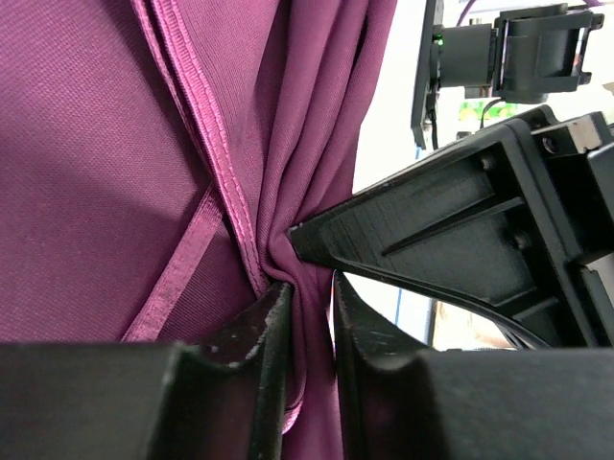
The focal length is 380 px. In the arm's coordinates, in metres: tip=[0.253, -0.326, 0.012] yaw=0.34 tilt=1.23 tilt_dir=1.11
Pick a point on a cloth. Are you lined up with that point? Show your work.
Cloth: pixel (116, 172)
Going straight down, the gripper lands at: (308, 278)
Offset right in the image: about -0.074 m
Offset up in the image: about 0.042 m
Image right, in the arm's axes = (cos(yaw), sin(yaw)) = (cos(0.34), sin(0.34)) = (0.943, 0.333)
Image up, in the arm's axes = (-sin(yaw), cos(yaw)) = (-0.333, 0.943)
Move = offset right * image right + offset up * image up = -0.074 * (0.943, 0.333) + 0.042 * (-0.333, 0.943) = (-0.084, 0.015) m
Goal = tip + move = (0.253, -0.326) + (-0.084, 0.015) = (0.169, -0.311) m
Length of the move = sqrt((-0.084)^2 + 0.015^2) = 0.085 m
Lined up (within 0.02 m)? 0.085 >= 0.02, so no
